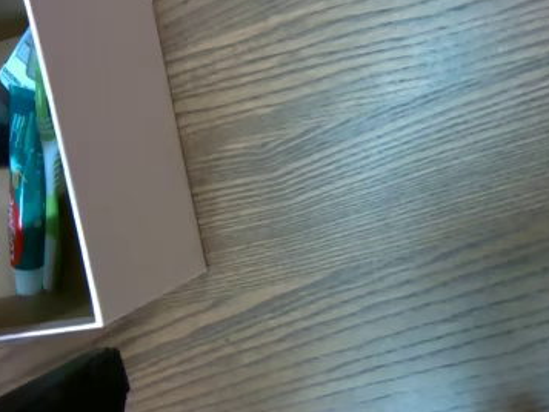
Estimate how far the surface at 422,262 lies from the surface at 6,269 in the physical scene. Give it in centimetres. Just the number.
30.7
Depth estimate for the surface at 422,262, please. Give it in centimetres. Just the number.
29.5
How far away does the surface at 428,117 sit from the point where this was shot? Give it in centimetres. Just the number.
28.2
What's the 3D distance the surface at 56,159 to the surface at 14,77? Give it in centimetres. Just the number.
5.7
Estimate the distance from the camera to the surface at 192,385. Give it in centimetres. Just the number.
36.5
